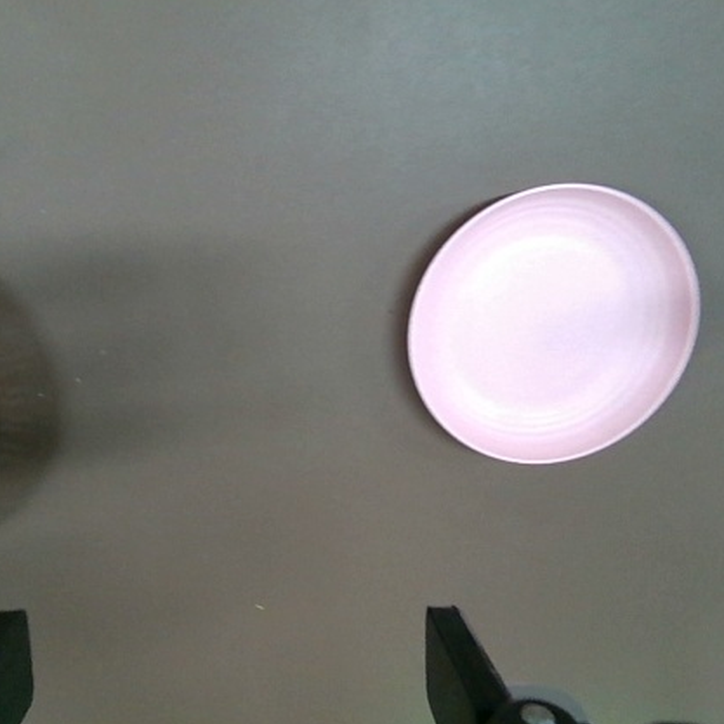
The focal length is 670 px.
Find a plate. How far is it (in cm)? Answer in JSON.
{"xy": [556, 311], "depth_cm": 47.2}
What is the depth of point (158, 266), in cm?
46.7
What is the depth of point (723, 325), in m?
0.481
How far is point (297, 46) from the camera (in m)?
0.423
